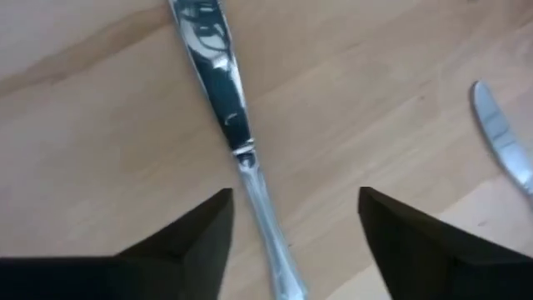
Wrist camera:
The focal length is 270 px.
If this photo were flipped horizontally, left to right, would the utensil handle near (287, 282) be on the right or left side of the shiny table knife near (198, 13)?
left

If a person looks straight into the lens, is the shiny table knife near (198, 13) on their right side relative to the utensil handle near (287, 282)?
yes

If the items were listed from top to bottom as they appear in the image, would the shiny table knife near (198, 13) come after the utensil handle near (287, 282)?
no

